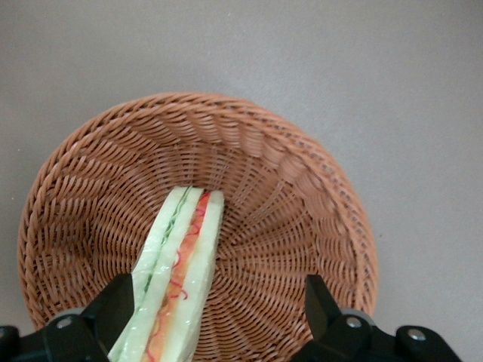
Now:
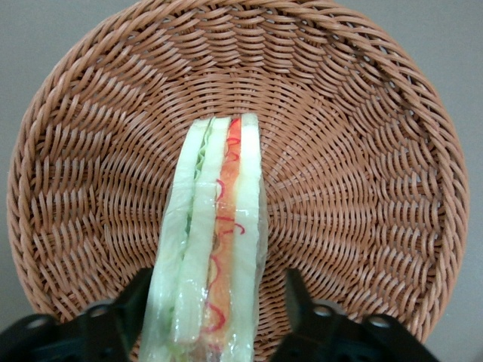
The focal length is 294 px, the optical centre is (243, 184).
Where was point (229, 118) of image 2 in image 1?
[201, 191]
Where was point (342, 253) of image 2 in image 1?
[280, 308]
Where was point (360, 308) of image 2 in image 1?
[287, 354]
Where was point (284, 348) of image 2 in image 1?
on the gripper
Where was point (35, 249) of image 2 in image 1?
[36, 267]
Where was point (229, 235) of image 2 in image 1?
[174, 300]
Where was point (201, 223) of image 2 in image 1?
[157, 286]
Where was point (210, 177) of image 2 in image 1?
[172, 247]
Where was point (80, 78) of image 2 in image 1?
[88, 146]
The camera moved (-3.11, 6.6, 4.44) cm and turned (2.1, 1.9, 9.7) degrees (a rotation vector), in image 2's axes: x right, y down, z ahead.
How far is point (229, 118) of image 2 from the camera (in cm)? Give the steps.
Same point in image 1: (201, 191)
Lens distortion: small
With the camera's turn undone = (201, 191) rotated by (-2.1, -1.9, -9.7) degrees = (194, 210)
Disparity in y = 210 - 118 = 92 px
Pixels from centre = 210 - 184 = 26 px
Depth = (focal length × move down - pixels from centre × move ahead) / disparity = (294 × 6.6 - 26 × 4.44) / 92 = (1940.4 - 115.44) / 92 = 1824.96 / 92 = 19.8 cm
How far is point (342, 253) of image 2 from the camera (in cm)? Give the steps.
Same point in image 1: (280, 308)
Lens distortion: small
With the camera's turn undone = (280, 308) rotated by (-2.1, -1.9, -9.7) degrees = (292, 313)
Disparity in y = 313 - 253 = 60 px
Pixels from centre = 313 - 184 = 129 px
Depth = (focal length × move down - pixels from centre × move ahead) / disparity = (294 × 6.6 - 129 × 4.44) / 60 = (1940.4 - 572.76) / 60 = 1367.64 / 60 = 22.8 cm
